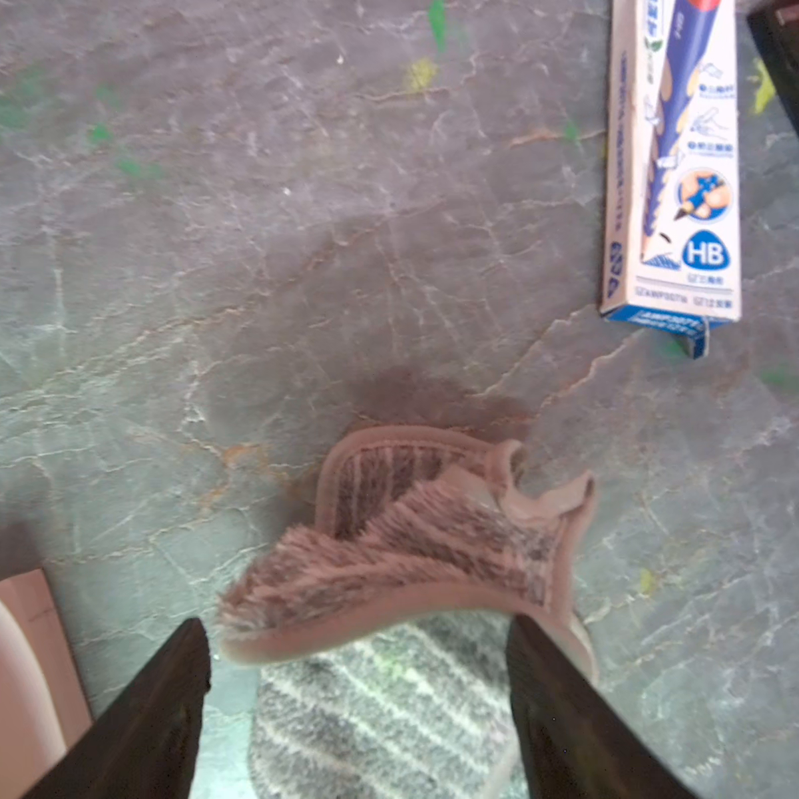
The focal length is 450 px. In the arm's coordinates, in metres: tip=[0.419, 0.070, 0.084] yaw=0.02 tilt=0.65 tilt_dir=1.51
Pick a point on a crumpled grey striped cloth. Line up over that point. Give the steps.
Crumpled grey striped cloth: pixel (402, 553)
Going straight down, the gripper lands at: (352, 622)
Error right in the image ≈ 0.014 m
Error up in the image ≈ 0.015 m
Image right, in the arm's axes = (cos(yaw), sin(yaw)) = (cos(0.02), sin(0.02)) = (1.000, 0.020)
Image up, in the arm's axes = (-sin(yaw), cos(yaw)) = (-0.020, 1.000)
Move = error right × image right + error up × image up = 0.014 × (1.000, 0.020) + 0.015 × (-0.020, 1.000) = (0.014, 0.015) m
New position = tip + move = (0.419, 0.070) + (0.014, 0.015) = (0.433, 0.085) m
Length of the move = √(0.014² + 0.015²) = 0.021 m
Lined up already (within 0.02 m)? 0.021 ≥ 0.02, so no
